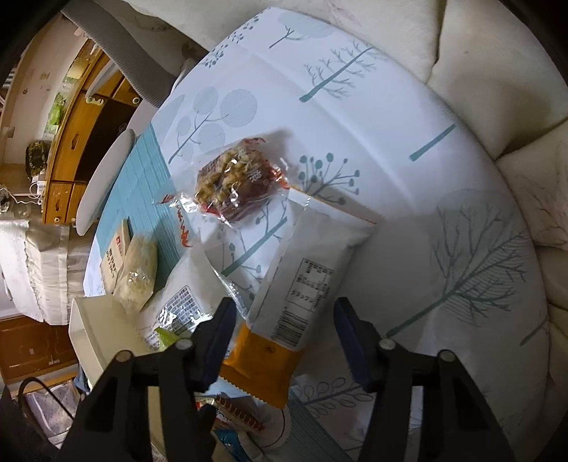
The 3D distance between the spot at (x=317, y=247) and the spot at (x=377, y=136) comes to 8.0 centimeters.
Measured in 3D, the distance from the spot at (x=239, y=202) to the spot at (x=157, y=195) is 12.2 centimeters.
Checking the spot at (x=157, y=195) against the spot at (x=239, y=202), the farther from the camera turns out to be the spot at (x=157, y=195).
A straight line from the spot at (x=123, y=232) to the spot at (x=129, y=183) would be 6.2 centimeters long.
